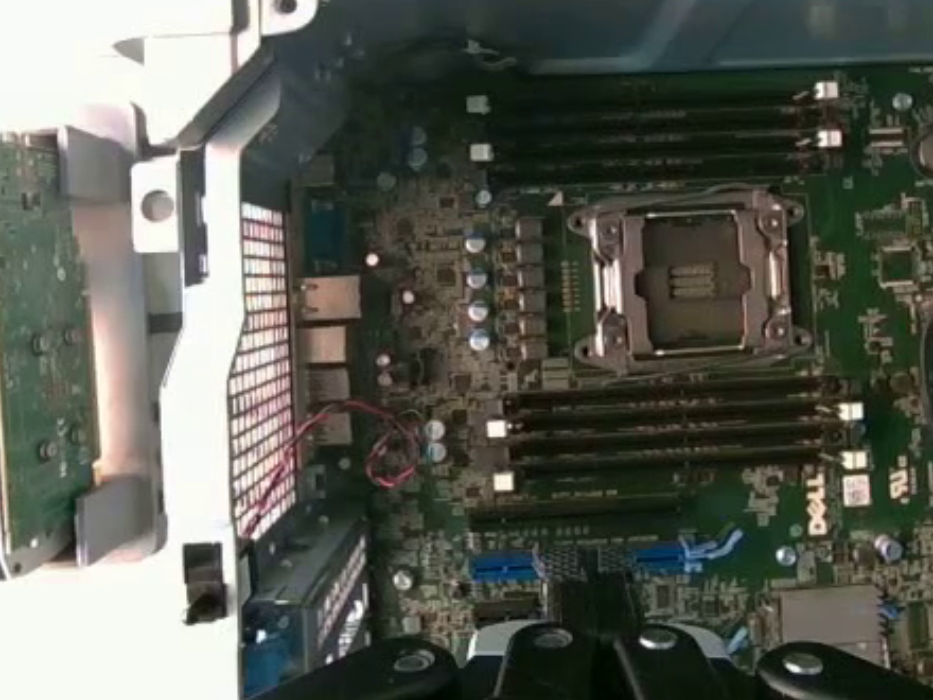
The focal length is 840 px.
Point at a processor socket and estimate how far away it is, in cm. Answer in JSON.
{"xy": [692, 266], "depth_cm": 36.0}
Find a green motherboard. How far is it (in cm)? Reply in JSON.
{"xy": [649, 291], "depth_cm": 35.9}
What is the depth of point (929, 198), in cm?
36.8
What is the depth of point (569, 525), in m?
0.358
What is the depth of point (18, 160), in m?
0.308
